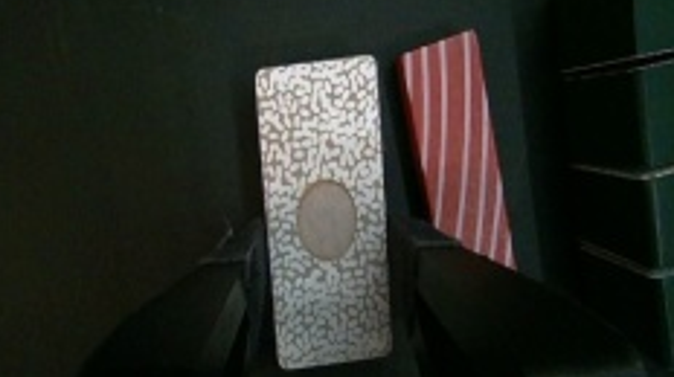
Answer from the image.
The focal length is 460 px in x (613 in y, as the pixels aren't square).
Measured against the rice, does the salmon sit left or right in the frame?
Right.
From the rice, is the salmon down or up in the frame?
Up.
Does the rice measure less than 0.02 m in width?
No.
